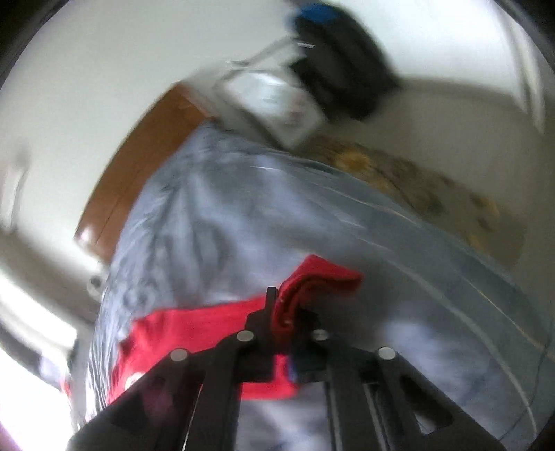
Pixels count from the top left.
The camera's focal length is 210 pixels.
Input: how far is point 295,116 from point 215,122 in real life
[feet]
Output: 2.0 ft
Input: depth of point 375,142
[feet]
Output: 3.6 ft
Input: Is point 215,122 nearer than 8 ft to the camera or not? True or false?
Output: true
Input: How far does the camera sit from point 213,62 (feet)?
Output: 4.1 ft
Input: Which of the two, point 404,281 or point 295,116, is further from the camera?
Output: point 295,116
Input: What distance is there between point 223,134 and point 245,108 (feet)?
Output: 0.9 ft
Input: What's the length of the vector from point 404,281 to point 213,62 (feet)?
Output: 6.3 ft
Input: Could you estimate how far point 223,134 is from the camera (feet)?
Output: 3.9 ft
